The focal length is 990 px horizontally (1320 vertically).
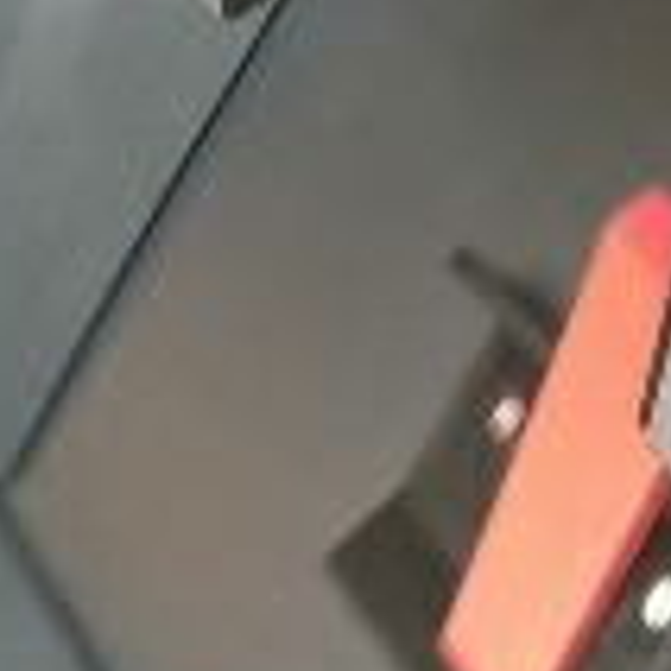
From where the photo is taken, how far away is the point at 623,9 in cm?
37.3

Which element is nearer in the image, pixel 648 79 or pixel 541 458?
pixel 541 458

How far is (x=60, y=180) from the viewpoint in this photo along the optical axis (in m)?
0.448

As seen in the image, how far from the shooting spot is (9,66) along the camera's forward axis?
1.417 ft

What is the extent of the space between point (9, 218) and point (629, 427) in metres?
0.298

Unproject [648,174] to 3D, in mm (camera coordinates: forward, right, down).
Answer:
(364, 118, -45)

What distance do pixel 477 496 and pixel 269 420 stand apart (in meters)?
0.100

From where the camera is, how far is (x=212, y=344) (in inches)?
17.50

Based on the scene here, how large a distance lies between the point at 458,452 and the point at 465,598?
5.4cm

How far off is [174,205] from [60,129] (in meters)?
0.055

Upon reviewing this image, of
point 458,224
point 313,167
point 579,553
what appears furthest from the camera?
point 313,167

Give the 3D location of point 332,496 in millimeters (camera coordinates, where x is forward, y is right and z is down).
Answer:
(411, -1, 50)

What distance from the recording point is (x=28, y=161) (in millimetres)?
444

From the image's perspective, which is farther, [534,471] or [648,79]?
[648,79]

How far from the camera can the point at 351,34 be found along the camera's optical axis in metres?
0.426

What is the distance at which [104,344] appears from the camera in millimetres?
472

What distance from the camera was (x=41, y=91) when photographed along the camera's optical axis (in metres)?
0.437

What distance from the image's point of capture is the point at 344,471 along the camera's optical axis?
410mm

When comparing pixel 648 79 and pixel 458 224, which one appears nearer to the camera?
pixel 648 79

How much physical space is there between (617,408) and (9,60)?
0.953ft

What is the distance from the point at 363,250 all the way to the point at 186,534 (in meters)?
0.124

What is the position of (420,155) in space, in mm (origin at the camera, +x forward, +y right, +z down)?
(406, 36, -56)

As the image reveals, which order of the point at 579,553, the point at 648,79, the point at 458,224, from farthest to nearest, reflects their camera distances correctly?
the point at 458,224 → the point at 648,79 → the point at 579,553
